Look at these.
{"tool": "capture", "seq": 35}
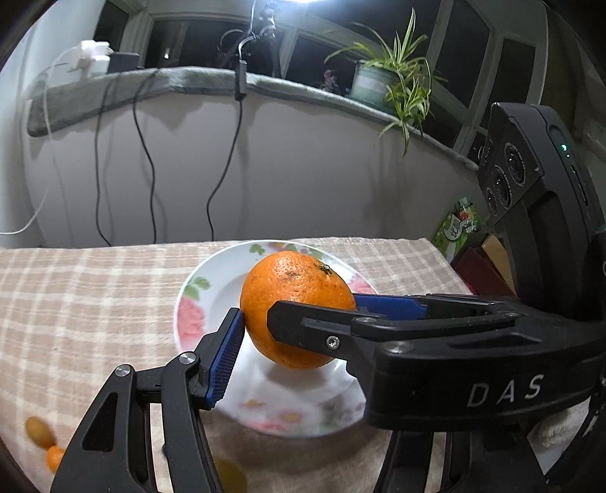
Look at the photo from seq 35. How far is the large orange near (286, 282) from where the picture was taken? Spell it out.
Five inches
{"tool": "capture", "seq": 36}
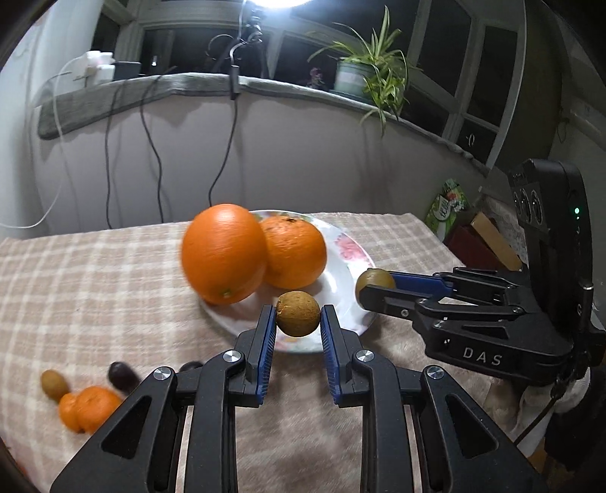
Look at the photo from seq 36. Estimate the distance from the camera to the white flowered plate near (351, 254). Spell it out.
Ten inches
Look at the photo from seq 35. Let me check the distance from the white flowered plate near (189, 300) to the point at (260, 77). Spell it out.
Thirteen inches
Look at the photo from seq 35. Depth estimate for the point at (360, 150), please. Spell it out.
Seventeen inches
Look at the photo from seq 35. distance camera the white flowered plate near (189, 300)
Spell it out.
Six inches
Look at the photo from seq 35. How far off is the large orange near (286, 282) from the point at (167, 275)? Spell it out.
Six inches
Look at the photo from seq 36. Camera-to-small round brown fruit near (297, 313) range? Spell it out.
Five inches
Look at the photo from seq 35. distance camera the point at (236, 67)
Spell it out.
Ten inches
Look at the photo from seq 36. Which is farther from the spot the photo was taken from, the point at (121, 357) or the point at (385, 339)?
The point at (385, 339)
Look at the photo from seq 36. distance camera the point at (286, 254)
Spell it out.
Seven inches
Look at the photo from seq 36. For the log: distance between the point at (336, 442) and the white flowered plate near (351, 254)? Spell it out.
Seven inches
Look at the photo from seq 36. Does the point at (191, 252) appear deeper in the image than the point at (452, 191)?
No
